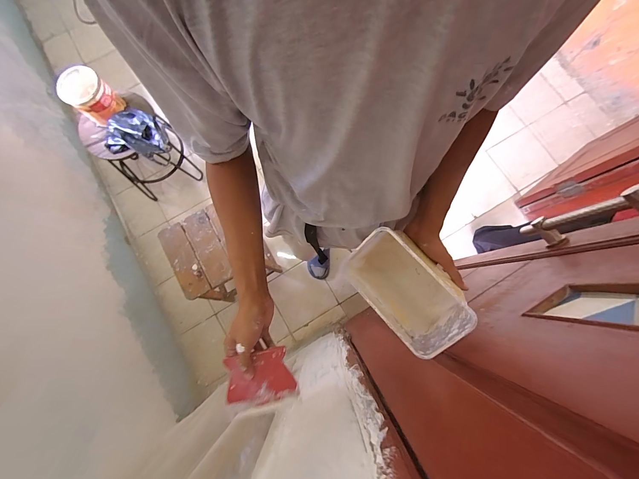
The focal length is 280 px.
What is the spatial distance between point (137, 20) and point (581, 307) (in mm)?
612

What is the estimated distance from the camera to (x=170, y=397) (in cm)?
122.9

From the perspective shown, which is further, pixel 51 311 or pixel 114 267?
pixel 114 267

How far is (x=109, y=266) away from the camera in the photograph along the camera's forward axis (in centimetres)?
133.1

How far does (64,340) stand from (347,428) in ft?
3.513

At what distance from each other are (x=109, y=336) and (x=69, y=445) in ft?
1.232

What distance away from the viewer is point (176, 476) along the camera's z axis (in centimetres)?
39.8

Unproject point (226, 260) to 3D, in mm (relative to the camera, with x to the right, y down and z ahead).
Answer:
(-352, 80, 1047)

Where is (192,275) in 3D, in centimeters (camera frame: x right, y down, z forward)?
(-46.9, 13.5, 102.8)

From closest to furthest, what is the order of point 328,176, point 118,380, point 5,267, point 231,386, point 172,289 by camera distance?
point 328,176 < point 231,386 < point 5,267 < point 118,380 < point 172,289

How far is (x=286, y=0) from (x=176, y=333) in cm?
158.3

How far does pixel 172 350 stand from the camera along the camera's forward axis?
1.367 metres

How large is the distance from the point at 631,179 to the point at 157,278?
2145 mm

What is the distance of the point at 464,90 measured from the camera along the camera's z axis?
0.261 m

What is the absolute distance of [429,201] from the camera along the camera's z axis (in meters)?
0.520

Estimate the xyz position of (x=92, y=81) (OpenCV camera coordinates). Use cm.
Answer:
(-92.7, -64.6, 113.4)

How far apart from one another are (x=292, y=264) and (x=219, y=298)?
422 mm

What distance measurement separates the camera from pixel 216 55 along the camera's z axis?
229 millimetres

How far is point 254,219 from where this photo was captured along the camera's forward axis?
1.572 ft

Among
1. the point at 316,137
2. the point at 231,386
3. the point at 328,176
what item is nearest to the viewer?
the point at 316,137

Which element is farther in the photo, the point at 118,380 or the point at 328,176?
the point at 118,380

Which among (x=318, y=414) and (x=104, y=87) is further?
(x=104, y=87)

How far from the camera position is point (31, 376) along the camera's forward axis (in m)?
0.822
